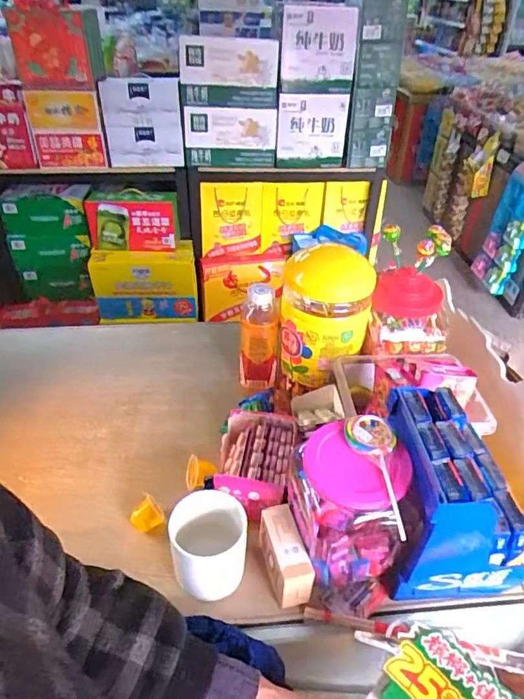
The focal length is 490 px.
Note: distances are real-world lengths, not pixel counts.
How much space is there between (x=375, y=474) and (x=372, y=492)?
0.022 metres

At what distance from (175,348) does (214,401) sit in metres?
0.187

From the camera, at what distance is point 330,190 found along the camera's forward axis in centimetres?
209.4

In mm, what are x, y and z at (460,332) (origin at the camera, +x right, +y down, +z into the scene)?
(329, -27, 816)

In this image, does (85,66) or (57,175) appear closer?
(85,66)

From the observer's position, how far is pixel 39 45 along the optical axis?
1.592 m

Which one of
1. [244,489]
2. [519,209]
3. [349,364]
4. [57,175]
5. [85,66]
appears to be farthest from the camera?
[519,209]

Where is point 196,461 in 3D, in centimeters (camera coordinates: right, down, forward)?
(-9.2, 15.9, 70.2)

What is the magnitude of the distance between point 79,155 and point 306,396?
153.7 cm

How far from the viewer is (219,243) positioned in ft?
7.098

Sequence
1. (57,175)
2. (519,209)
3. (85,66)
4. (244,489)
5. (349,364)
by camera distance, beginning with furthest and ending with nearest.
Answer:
(519,209)
(57,175)
(85,66)
(349,364)
(244,489)

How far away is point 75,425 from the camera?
79.2cm

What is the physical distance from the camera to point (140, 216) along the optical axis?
189.0cm

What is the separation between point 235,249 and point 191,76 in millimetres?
690

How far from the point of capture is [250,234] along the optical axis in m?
2.154

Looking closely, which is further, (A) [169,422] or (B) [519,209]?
(B) [519,209]

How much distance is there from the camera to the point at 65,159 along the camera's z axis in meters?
1.868

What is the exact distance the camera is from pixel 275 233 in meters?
2.201

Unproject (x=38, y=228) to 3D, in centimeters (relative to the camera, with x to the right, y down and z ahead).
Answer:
(-89.2, -48.2, 197.3)

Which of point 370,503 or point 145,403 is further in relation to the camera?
point 145,403

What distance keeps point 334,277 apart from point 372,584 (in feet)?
1.374

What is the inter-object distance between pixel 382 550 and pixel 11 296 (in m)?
1.988

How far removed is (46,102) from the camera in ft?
5.564
